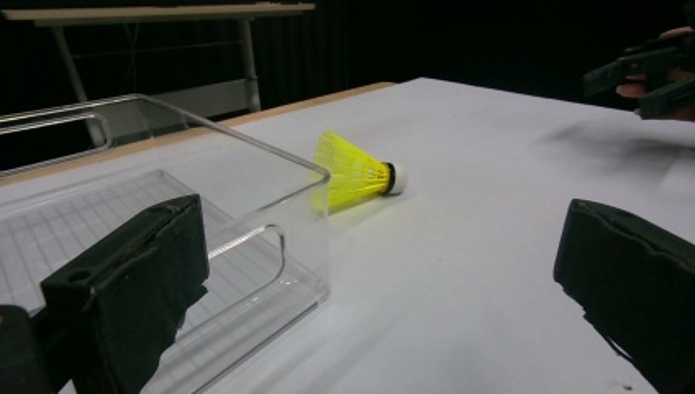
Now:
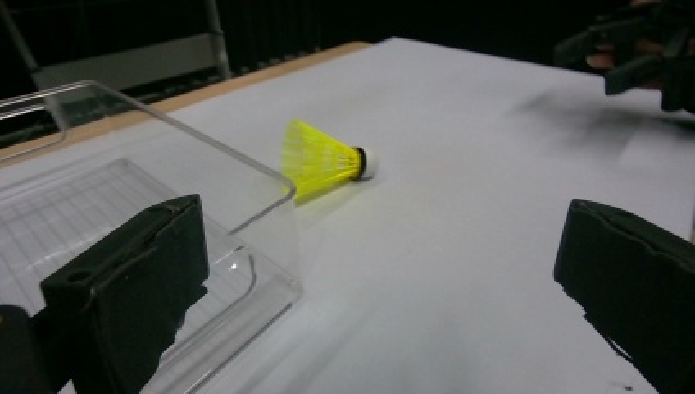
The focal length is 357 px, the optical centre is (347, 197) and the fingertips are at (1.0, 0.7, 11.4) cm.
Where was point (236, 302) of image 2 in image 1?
[258, 298]
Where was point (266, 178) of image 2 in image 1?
[300, 169]
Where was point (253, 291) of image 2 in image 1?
[277, 289]
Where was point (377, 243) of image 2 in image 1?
[406, 253]
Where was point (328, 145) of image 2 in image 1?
[359, 157]
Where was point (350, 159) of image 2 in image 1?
[380, 172]
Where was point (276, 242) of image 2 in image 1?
[304, 245]
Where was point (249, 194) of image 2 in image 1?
[281, 191]
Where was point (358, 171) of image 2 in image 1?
[387, 185]
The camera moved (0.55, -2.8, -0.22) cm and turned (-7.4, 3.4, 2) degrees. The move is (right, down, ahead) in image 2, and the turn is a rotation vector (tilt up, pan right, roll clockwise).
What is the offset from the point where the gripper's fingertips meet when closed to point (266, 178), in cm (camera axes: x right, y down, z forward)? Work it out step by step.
Match in image 1: (300, 169)
Lens distortion: small
With the camera's turn undone = (300, 169) rotated by (7.4, -3.4, -2) degrees = (275, 123)
Shift in y = 123 - 178 = -55 px
Pixels from centre = 123 - 197 = -74 px
Depth = (focal length × move down - pixels from centre × move ahead) / shift = (357 × (-2.8) - (-74) × (-0.22)) / (-55) = (-999.6 - 16.28) / (-55) = -1015.88 / (-55) = 18.5 cm
Right of the camera = (x - centre x) × depth / focal length = (266 - 347) × 18.5 / 357 = -4.2 cm
Down from the camera = (y - centre y) × depth / focal length = (178 - 197) × 18.5 / 357 = -1.0 cm
Offset = (right, down, depth) - fingertips = (-4.2, -1.0, 18.5) - (1.0, 0.7, 11.4) = (-5.2, -1.7, 7.1) cm
Would closing now pinch that exact spot? no
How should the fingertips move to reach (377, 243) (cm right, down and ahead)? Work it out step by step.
Match in image 1: (406, 253)
Lens distortion: small
With the camera's turn undone = (406, 253) rotated by (7.4, -3.4, -2) degrees = (385, 204)
Shift in y = 204 - 243 = -39 px
Pixels from centre = 204 - 197 = 7 px
Depth = (focal length × move down - pixels from centre × move ahead) / shift = (357 × (-2.8) - 7 × (-0.22)) / (-39) = (-999.6 - (-1.54)) / (-39) = -998.06 / (-39) = 25.6 cm
Right of the camera = (x - centre x) × depth / focal length = (377 - 347) × 25.6 / 357 = 2.2 cm
Down from the camera = (y - centre y) × depth / focal length = (243 - 197) × 25.6 / 357 = 3.3 cm
Offset = (right, down, depth) - fingertips = (2.2, 3.3, 25.6) - (1.0, 0.7, 11.4) = (1.2, 2.6, 14.2) cm
Would closing now pinch that exact spot? no
